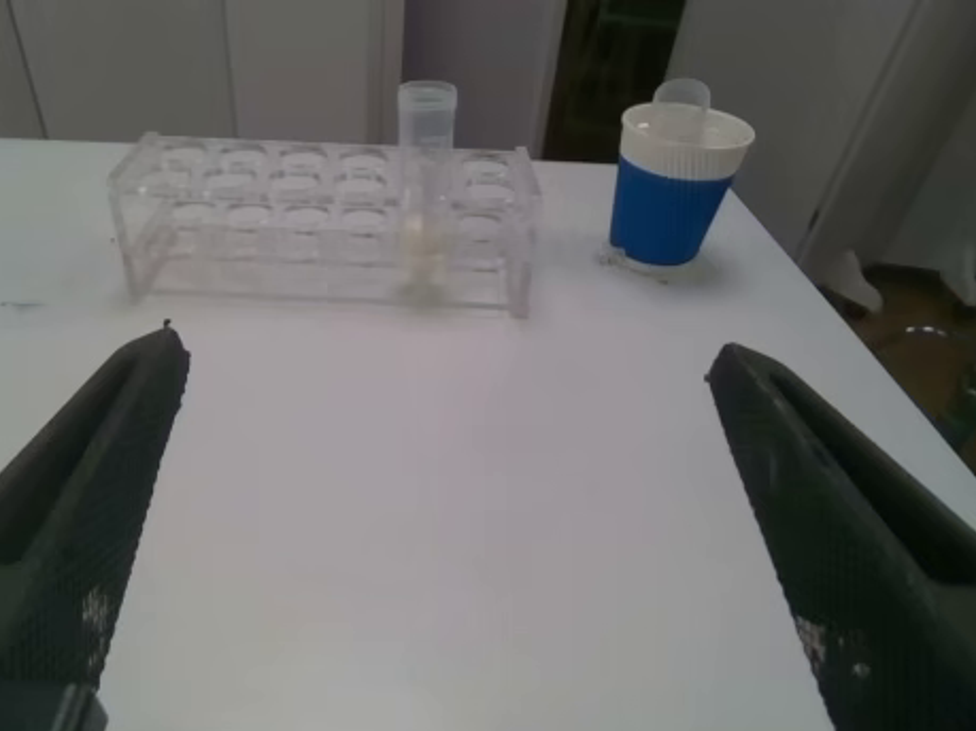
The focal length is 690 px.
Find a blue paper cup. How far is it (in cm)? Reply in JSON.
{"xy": [685, 141], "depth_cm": 40.8}
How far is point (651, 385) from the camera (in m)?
0.37
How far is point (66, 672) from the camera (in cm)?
8.1
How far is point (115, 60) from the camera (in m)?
1.31
